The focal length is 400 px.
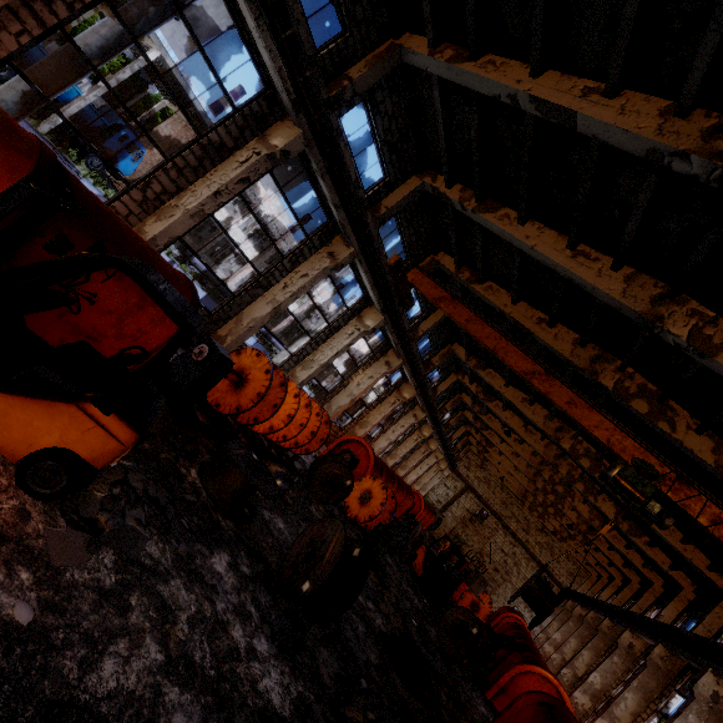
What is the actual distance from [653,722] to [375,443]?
18.9m

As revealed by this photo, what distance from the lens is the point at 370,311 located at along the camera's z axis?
58.4 ft

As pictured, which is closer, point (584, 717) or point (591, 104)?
point (591, 104)

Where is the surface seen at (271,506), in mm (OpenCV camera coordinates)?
(-2160, 3469, 9754)

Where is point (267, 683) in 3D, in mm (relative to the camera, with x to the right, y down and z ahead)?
(-1209, 4153, 5317)

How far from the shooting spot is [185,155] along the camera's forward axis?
31.3 ft

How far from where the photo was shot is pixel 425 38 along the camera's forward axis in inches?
399

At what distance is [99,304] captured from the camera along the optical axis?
6164 mm

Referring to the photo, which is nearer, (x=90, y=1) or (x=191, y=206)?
(x=90, y=1)

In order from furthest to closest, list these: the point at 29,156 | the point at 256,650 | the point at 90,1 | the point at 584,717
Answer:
the point at 584,717 > the point at 90,1 > the point at 256,650 > the point at 29,156

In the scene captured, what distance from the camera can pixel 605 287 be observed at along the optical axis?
10.5 m

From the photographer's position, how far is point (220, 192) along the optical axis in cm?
981

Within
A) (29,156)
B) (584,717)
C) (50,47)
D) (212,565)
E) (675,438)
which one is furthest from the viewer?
(50,47)

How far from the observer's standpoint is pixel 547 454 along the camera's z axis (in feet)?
84.3

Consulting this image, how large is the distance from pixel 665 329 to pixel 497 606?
138 ft

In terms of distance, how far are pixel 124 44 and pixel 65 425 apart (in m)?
8.72

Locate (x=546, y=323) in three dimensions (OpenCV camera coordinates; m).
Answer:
(7.19, -1.50, 15.26)

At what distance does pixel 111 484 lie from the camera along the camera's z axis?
5.22m

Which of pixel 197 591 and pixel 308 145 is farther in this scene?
pixel 308 145

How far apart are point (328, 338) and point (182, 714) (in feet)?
47.4

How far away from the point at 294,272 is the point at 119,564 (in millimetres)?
10712

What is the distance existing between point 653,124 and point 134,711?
10.8 m

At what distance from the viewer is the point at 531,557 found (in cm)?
4266
